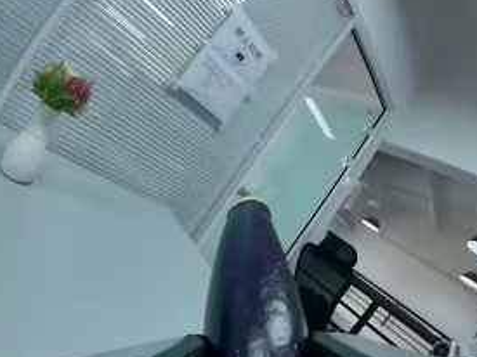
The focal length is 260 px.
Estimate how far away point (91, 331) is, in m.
0.338
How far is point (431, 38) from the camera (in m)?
2.051
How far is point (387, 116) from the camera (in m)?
2.188
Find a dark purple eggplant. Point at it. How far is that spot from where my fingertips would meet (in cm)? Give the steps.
Where the fingertips would meet: at (282, 328), depth ≈ 11.0 cm
Dark purple eggplant: at (259, 331), depth ≈ 10.3 cm
Forward = object depth - fingertip depth = 10.3 - 11.0 = -0.7 cm
Right of the fingertips ≈ -1.0 cm
Down from the fingertips ≈ -0.2 cm
Straight-line distance = √(forward² + right² + down²) = √((-0.7)² + (-1.0)² + (-0.2)²) = 1.2 cm
